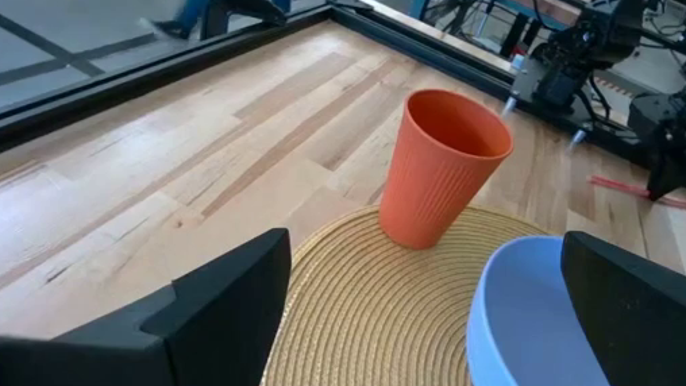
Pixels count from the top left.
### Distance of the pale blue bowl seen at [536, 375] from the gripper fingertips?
24.0 centimetres

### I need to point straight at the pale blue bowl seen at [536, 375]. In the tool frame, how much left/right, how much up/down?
8.8 centimetres to the right / 17.5 centimetres down

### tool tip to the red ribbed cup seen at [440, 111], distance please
25.2 centimetres

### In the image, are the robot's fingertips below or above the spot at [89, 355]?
above

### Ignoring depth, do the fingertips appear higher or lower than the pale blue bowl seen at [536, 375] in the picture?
higher

